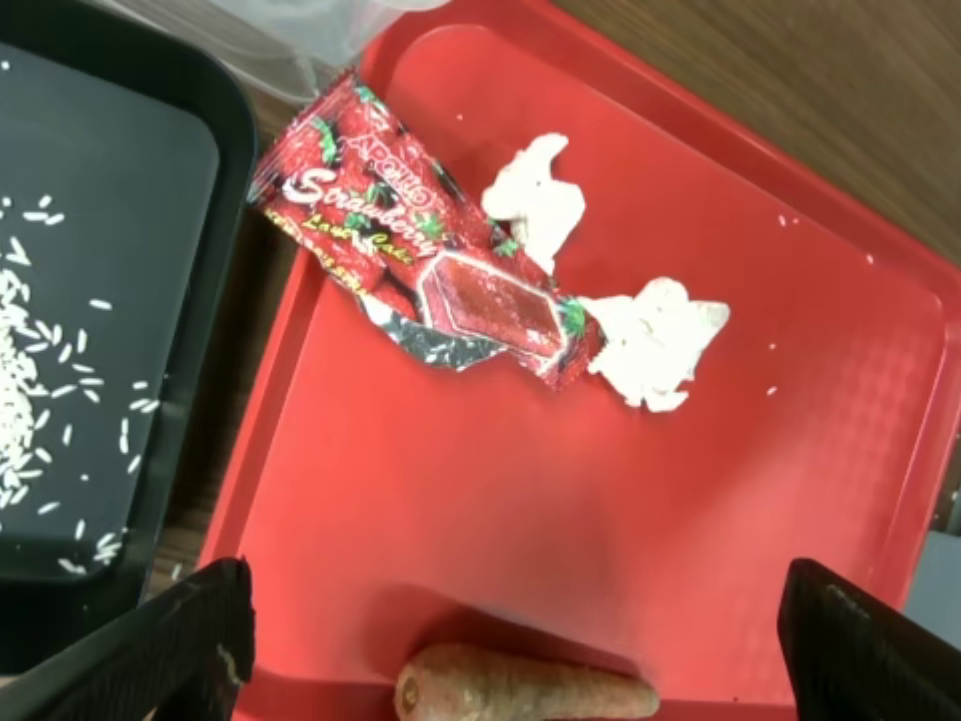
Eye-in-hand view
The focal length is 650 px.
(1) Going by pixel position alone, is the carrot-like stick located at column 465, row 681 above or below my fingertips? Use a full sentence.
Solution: In the picture, the carrot-like stick located at column 465, row 681 is below the fingertips.
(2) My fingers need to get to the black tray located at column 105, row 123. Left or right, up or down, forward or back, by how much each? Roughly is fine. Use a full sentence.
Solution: It's 13 centimeters to the left, 5 centimeters up and 15 centimeters forward.
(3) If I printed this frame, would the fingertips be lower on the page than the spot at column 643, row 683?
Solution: No.
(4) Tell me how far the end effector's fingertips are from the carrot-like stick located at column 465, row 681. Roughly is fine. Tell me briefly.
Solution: About 18 centimeters from the carrot-like stick.
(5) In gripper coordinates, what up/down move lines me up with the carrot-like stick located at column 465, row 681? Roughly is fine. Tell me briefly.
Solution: You'd move 15 centimeters down.
